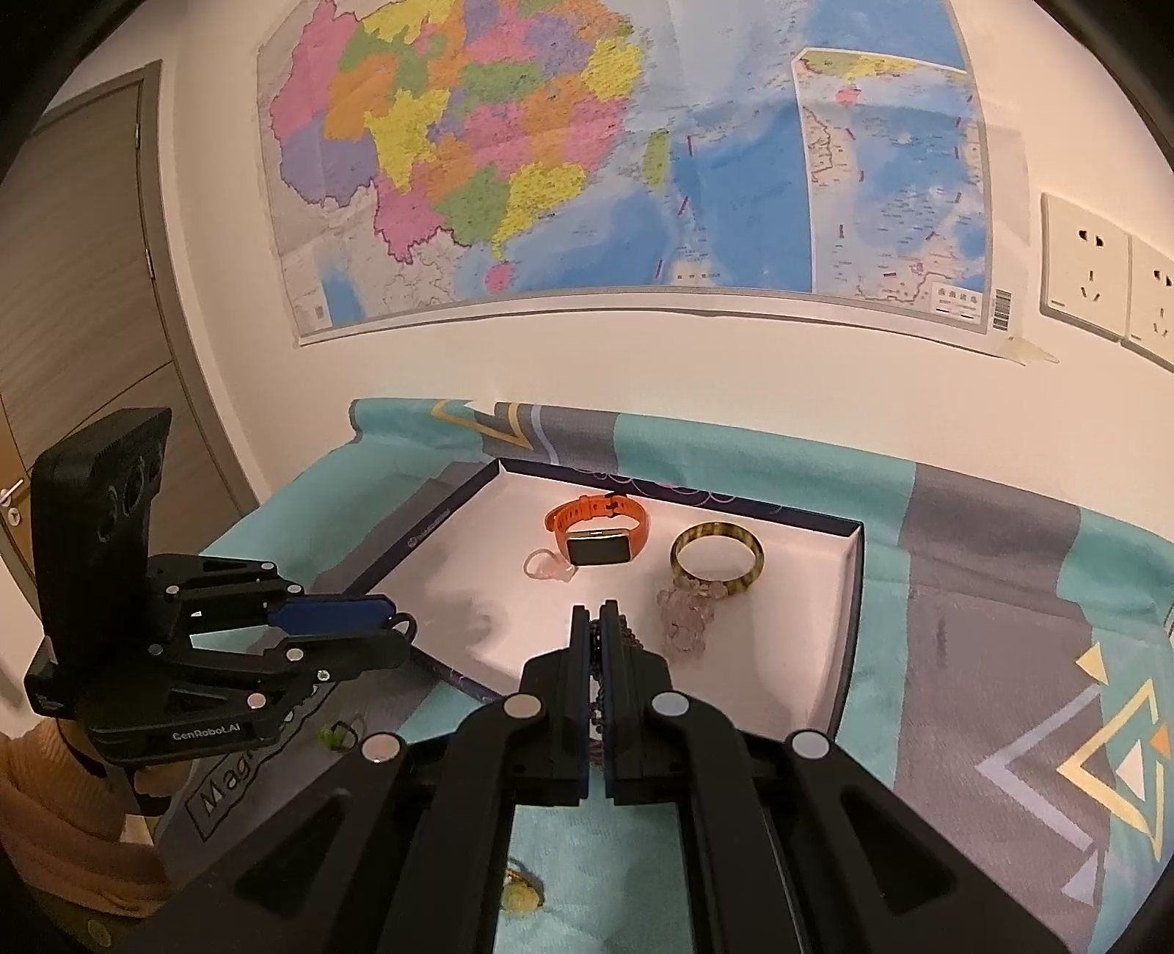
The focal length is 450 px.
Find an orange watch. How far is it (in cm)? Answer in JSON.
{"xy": [585, 548], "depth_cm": 29.6}
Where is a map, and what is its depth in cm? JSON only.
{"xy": [450, 153], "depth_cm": 31.8}
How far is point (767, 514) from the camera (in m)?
0.286
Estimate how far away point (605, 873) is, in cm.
14.7
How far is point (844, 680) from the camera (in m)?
0.177
